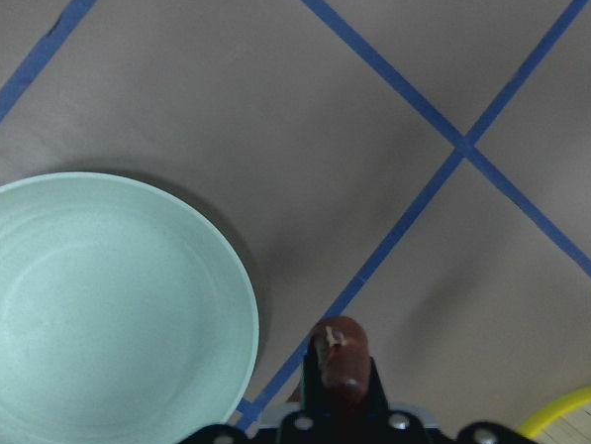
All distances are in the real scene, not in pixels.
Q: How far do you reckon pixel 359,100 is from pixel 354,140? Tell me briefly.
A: Estimated: 2.6 cm.
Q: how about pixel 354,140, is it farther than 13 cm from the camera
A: Yes.
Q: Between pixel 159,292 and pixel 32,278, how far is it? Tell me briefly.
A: Around 7.5 cm, point to point.
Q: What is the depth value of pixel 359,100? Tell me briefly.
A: Its depth is about 30.0 cm.
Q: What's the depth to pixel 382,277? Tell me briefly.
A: The camera is 32.7 cm from pixel 382,277.
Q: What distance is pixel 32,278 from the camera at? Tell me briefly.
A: 28.0 cm.
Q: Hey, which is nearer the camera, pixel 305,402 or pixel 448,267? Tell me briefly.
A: It looks like pixel 305,402 is nearer.
